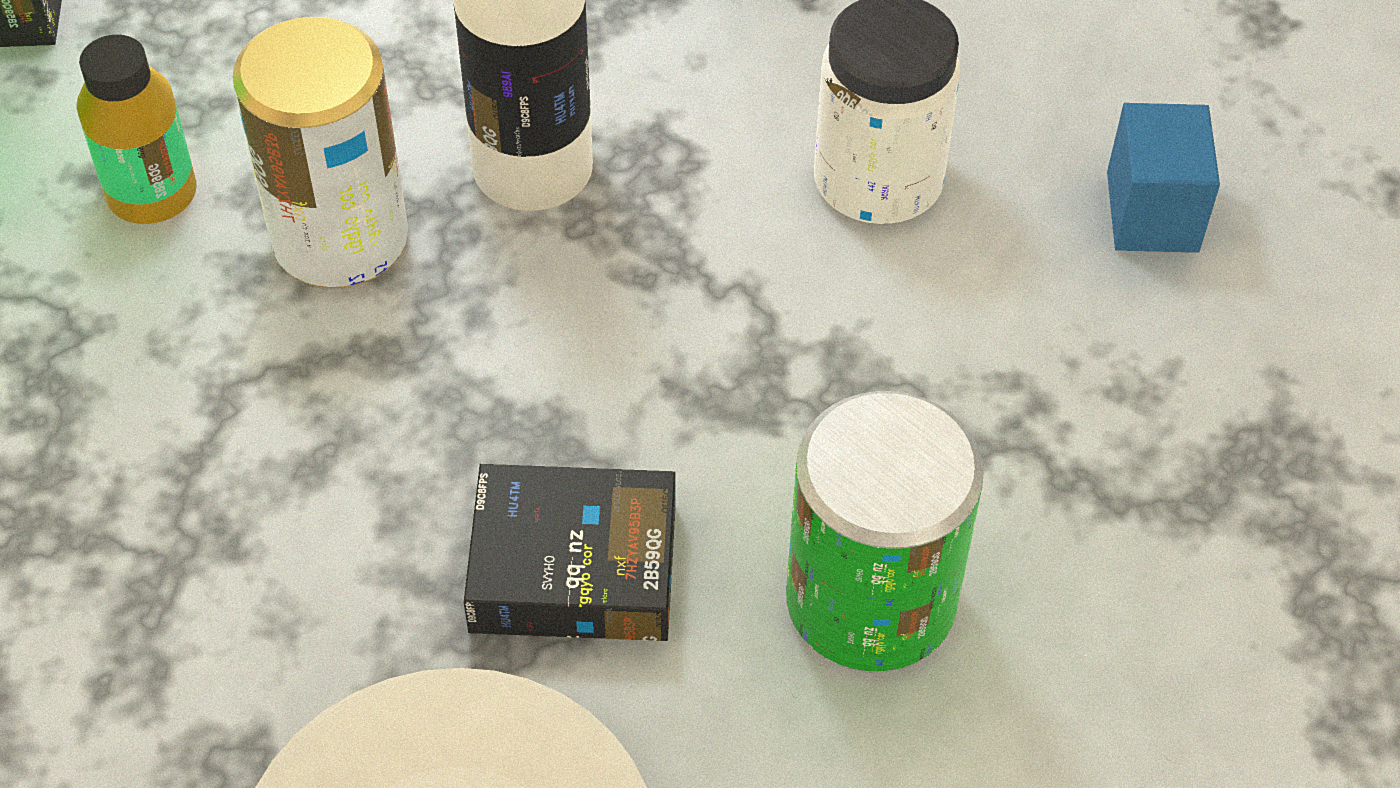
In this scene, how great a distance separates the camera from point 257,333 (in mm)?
1051

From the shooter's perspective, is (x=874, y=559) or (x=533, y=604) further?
(x=533, y=604)

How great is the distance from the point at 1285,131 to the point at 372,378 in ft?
1.557

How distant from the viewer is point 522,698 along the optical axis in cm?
92.1

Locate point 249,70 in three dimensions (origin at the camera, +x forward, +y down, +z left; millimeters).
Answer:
(981, -142, 198)

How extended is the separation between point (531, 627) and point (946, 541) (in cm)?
19.1

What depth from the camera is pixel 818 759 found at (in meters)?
0.927

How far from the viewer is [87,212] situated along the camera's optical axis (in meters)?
1.092

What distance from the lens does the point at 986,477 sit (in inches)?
39.67

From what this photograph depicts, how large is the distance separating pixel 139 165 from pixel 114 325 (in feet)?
0.251

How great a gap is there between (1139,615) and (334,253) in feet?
1.318

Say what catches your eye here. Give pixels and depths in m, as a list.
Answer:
- bottle [133, 132]: 1.036 m
- can [322, 150]: 0.982 m

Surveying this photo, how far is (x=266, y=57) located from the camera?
0.986 meters

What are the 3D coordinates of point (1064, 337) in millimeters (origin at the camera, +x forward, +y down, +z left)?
(1053, -27, -172)

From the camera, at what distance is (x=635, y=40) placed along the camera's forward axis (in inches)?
45.74

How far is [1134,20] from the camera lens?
1173 millimetres

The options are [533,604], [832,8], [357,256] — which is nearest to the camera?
[533,604]

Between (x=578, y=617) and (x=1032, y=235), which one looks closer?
(x=578, y=617)
